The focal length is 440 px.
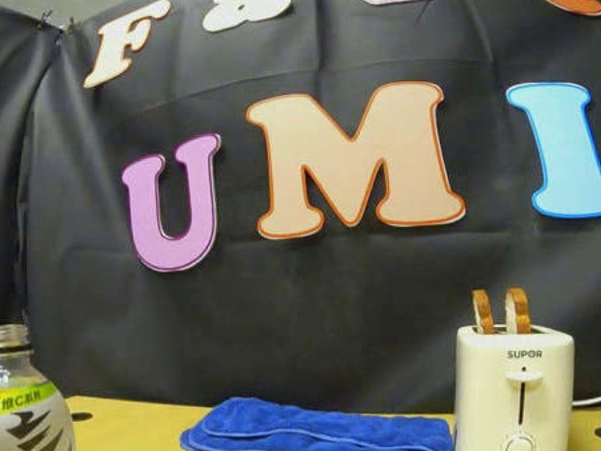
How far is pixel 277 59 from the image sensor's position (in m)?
0.971

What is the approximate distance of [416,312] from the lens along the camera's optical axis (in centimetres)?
73.0

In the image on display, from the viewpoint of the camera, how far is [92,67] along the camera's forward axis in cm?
125.3

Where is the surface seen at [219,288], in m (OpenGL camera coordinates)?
(-0.168, -0.145, -0.862)

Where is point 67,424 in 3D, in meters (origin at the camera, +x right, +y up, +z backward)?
(-0.127, -0.111, -0.178)

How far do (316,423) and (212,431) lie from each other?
149 millimetres

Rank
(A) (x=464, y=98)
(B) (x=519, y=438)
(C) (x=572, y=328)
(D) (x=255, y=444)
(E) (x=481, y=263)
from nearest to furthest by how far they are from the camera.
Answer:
(B) (x=519, y=438)
(D) (x=255, y=444)
(C) (x=572, y=328)
(E) (x=481, y=263)
(A) (x=464, y=98)

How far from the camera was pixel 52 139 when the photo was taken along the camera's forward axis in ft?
3.776

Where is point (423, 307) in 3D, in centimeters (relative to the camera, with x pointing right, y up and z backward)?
(22.1, -15.9, -72.8)

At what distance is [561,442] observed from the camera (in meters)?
0.326

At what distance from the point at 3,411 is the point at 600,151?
0.895m

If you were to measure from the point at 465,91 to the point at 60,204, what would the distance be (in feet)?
3.430

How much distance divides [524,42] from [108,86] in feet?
3.698

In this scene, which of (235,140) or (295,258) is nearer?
(295,258)

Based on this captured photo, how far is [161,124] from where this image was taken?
1031 millimetres

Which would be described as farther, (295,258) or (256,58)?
(256,58)

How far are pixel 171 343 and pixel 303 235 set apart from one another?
39.3cm

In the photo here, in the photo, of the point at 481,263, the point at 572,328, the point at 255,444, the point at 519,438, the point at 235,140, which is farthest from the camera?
the point at 235,140

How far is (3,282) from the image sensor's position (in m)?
0.993

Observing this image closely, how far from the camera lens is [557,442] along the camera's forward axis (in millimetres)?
325

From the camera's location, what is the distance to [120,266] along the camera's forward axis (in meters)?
0.961

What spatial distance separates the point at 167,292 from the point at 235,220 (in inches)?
9.39

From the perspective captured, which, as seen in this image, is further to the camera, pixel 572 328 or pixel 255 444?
pixel 572 328
